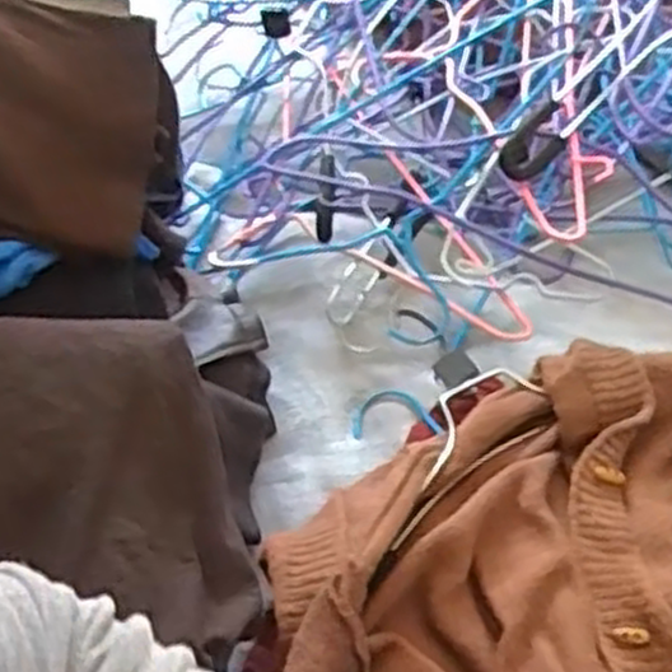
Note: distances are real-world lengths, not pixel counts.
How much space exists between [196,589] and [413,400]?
275mm

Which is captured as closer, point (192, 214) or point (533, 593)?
point (533, 593)

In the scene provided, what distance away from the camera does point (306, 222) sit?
0.917m

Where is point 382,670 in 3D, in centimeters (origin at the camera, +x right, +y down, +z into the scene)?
(3.0, 21.4, 62.8)

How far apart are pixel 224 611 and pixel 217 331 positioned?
23.7 centimetres

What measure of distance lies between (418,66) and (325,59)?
0.320 ft

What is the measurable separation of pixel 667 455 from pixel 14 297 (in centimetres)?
48.0

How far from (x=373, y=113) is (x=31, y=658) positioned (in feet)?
2.261

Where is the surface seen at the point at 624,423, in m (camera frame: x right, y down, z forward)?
(0.207, 0.063, 0.718)

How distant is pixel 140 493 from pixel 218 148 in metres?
0.484

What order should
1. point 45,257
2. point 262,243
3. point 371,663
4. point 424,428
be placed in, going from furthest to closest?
point 262,243
point 424,428
point 45,257
point 371,663

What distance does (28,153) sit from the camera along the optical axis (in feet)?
2.196

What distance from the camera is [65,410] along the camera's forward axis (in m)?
0.611

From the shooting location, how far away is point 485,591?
2.146ft

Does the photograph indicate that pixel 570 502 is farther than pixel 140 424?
Yes

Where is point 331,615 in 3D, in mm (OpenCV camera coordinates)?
(-3, 170, 600)

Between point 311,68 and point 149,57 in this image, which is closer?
point 149,57

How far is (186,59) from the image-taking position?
1.056 meters

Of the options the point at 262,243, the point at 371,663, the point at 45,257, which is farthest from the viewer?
the point at 262,243

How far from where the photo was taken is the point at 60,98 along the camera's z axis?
2.232ft

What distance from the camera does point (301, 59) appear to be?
986mm

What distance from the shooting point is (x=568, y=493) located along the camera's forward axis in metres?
0.714

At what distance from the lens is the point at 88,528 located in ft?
1.946
